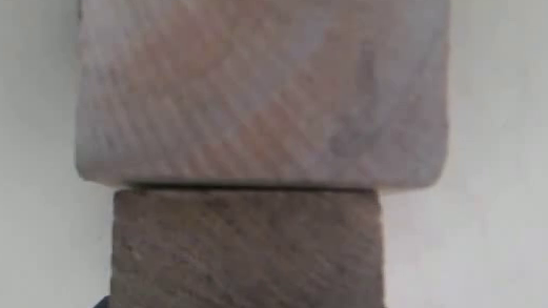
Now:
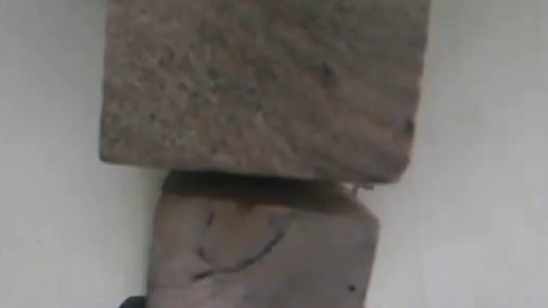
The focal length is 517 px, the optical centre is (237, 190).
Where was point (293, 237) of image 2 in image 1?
out of view
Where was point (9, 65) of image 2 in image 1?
[14, 299]
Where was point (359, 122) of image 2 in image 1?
out of view
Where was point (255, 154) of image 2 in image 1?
out of view
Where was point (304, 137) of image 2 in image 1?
out of view
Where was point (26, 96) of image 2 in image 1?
out of view
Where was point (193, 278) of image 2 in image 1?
out of view
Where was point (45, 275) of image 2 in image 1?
out of view
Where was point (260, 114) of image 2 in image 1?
out of view
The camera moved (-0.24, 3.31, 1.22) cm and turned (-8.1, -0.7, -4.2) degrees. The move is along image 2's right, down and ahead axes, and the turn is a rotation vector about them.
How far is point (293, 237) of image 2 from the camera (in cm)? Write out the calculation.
In image 1: out of view, so can't triangulate
Estimated depth ~ 7.6 cm
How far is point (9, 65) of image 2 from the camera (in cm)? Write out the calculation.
In image 1: (14, 299)
Lens distortion: small
Without the rotation = (14, 299) rotated by (8.1, 0.7, 4.2) degrees = (21, 208)
Disparity in y = 208 - 65 = 143 px
Pixels from centre = 208 - 190 = 18 px
Depth = (focal length * move down - pixels from centre * move ahead) / disparity = (517 * 3.31 - 18 * 1.22) / 143 = (1711.27 - 21.96) / 143 = 1689.31 / 143 = 11.8 cm
